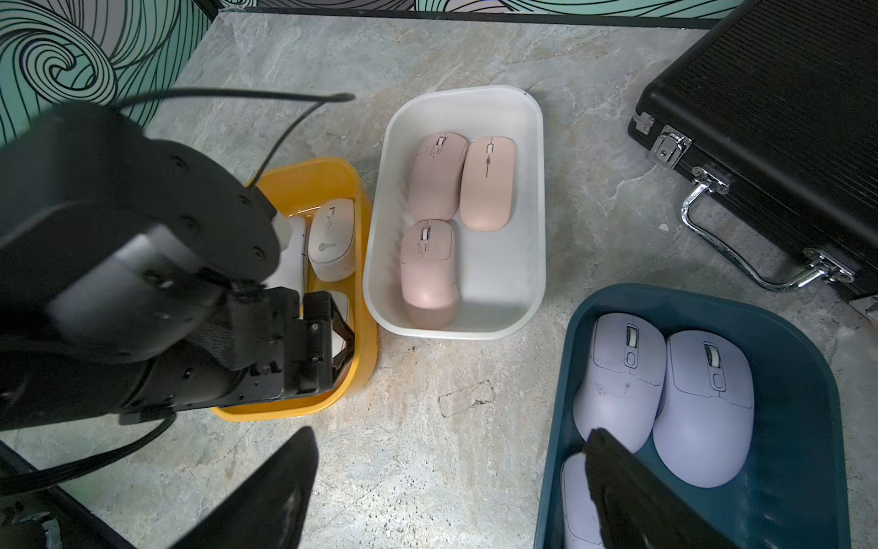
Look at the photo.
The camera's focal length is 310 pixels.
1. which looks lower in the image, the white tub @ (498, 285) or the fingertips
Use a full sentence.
In the image, the fingertips appear lower than the white tub @ (498, 285).
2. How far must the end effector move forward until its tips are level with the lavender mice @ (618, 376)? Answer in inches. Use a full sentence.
In the pointing direction, the distance still to close between the jaws and the lavender mice @ (618, 376) is 4.9 inches.
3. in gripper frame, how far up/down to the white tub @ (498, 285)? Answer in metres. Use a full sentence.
For the arm to point straight at the white tub @ (498, 285), its up/down shift in the tool frame is 0.069 metres down.
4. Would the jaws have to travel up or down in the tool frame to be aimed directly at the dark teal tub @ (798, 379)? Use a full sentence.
For pointing at the dark teal tub @ (798, 379), the required vertical shift in the gripper's frame is down.
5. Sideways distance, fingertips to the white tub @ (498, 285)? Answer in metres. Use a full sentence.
The side offset from the fingertips to the white tub @ (498, 285) works out to 0.056 metres to the right.
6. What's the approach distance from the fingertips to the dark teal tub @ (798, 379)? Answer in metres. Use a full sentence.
For the fingertips to be even with the dark teal tub @ (798, 379), the arm must advance 0.102 metres.
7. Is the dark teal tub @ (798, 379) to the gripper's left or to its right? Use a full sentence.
In this image, the dark teal tub @ (798, 379) sits on the gripper's right.
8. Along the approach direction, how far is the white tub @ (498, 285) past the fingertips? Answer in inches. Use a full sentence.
The remaining forward travel before the fingers are even with the white tub @ (498, 285) is 8.9 inches.
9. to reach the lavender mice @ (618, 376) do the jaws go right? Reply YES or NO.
YES.
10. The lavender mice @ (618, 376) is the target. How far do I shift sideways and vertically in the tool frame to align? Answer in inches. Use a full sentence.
The alignment correction needed for the lavender mice @ (618, 376) in gripper coordinates is 5.4 inches to the right and 3.6 inches down.
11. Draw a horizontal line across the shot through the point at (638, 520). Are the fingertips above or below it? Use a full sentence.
The fingertips appear above the point at (638, 520) in the shot.
